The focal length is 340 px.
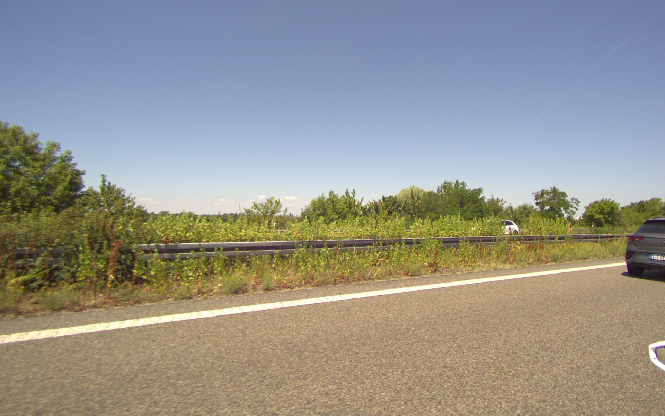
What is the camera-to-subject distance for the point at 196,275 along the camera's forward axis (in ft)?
22.6

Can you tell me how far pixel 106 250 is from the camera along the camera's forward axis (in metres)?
6.24

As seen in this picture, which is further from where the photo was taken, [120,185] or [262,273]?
[120,185]

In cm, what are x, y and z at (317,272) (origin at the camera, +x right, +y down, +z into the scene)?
(-39, 134, 766)

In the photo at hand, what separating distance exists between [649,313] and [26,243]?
33.6 feet

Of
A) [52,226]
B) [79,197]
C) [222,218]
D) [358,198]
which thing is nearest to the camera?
[52,226]

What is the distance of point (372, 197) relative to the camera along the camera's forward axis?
132 ft

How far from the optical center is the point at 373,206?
40.5 m

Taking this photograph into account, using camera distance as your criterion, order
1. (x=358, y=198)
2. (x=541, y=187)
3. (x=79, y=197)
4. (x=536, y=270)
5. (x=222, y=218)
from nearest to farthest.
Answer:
(x=222, y=218)
(x=536, y=270)
(x=79, y=197)
(x=358, y=198)
(x=541, y=187)

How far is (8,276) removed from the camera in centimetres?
503

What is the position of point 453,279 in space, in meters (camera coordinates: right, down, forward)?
(2.67, 1.49, 7.66)

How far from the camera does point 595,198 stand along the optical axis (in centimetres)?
6640

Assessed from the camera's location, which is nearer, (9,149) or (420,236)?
(420,236)

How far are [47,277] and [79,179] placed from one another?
1046 inches

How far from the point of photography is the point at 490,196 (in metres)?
50.3

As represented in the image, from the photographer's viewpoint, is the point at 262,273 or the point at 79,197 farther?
the point at 79,197

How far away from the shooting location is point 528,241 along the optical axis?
42.9ft

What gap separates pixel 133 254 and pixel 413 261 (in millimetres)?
6198

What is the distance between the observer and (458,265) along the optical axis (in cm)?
945

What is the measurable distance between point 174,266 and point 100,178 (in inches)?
995

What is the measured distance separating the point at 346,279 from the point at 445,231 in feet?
16.3

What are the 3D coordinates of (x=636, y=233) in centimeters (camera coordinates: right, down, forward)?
(625, 45, 706)

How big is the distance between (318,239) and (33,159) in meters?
30.3
